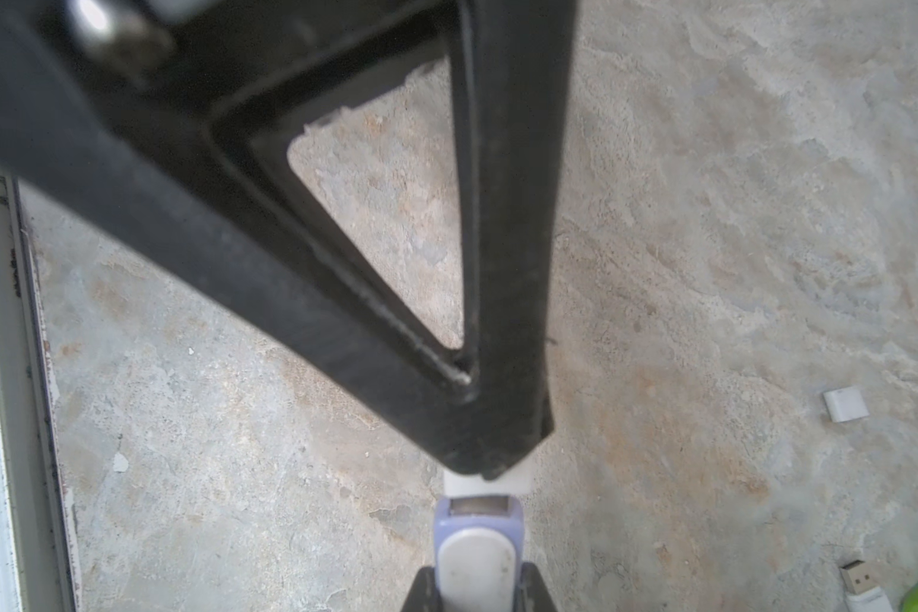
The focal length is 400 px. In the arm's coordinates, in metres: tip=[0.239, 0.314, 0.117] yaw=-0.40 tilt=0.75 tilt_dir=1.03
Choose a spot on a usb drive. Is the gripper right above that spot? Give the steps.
Usb drive: pixel (477, 533)
Spot straight below the gripper: (477, 582)
Offset right in the image ~ -0.003 m
Offset up in the image ~ 0.012 m
Image right, in the arm's axes = (cos(yaw), sin(yaw)) = (cos(-0.40), sin(-0.40)) = (0.921, -0.389)
Image up, in the arm's axes = (-sin(yaw), cos(yaw)) = (0.389, 0.921)
Move = offset right * image right + offset up * image up = -0.003 * (0.921, -0.389) + 0.012 * (0.389, 0.921) = (0.002, 0.012) m
New position = tip + move = (0.239, 0.314) + (0.002, 0.012) = (0.241, 0.326) m
Distance to move = sqrt(0.002**2 + 0.012**2) = 0.012 m
Lined up (within 0.02 m)? 0.012 < 0.02, so yes
